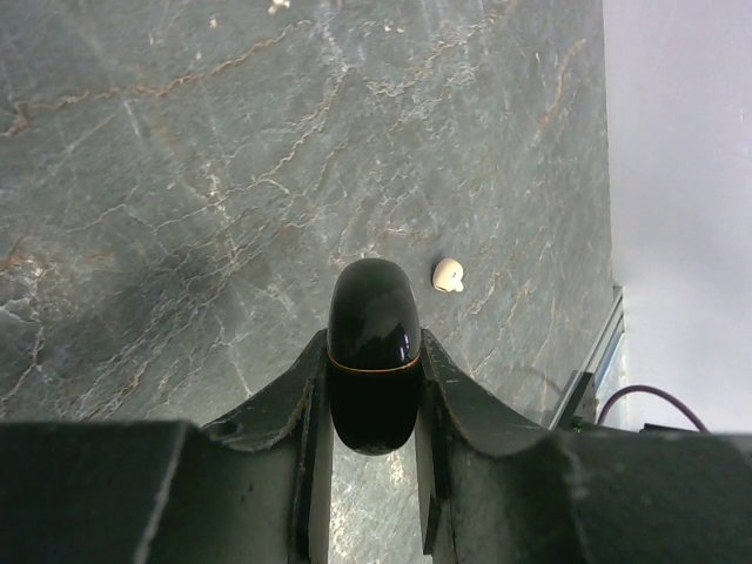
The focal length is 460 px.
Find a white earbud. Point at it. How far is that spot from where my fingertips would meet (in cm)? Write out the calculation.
Where the fingertips would meet: at (377, 341), depth: about 14.9 cm
White earbud: at (448, 275), depth: about 24.8 cm
Forward = object depth - fingertip depth = 24.8 - 14.9 = 9.9 cm
Right of the fingertips: about 3.7 cm
Down from the fingertips: about -2.3 cm
Distance = sqrt(forward^2 + right^2 + down^2) = sqrt(9.9^2 + 3.7^2 + (-2.3)^2) = 10.8 cm
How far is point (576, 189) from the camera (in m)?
0.47
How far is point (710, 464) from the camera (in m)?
0.03
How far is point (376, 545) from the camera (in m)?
0.23
